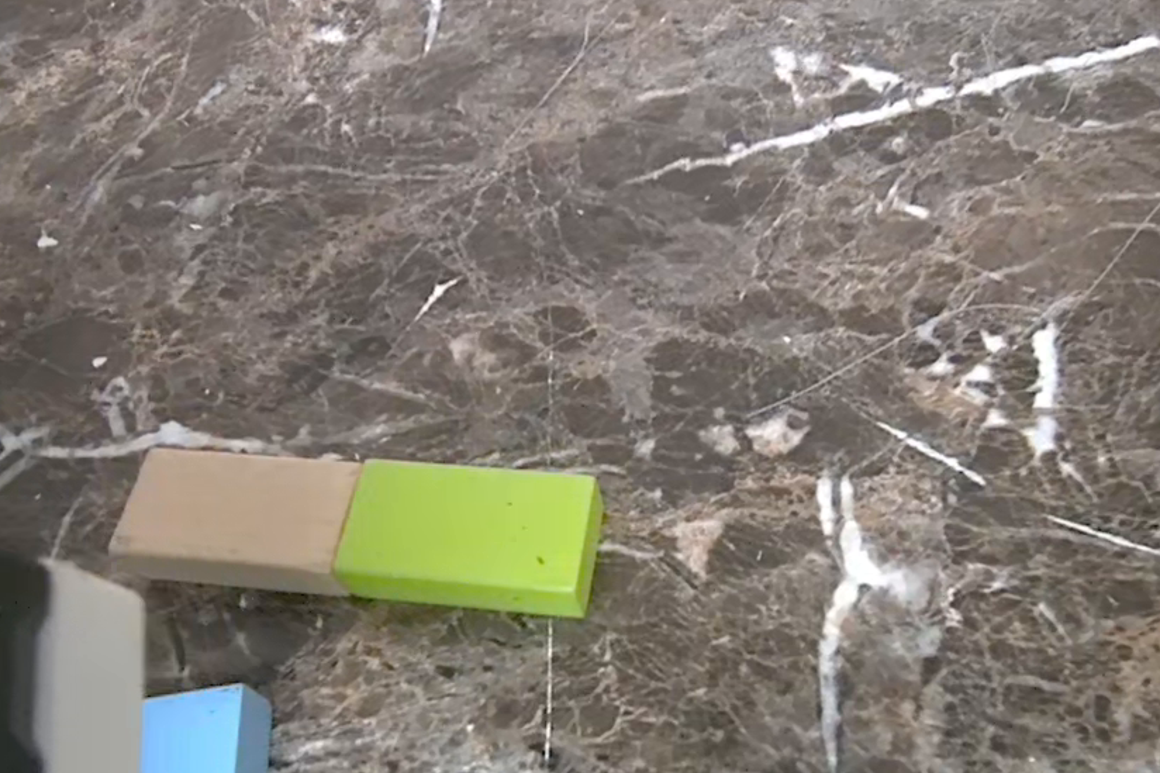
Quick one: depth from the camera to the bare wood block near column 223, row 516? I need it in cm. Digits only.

23.5

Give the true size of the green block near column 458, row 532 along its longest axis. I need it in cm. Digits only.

6.2

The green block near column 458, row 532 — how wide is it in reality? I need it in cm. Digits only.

3.2

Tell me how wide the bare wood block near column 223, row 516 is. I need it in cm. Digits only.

3.2

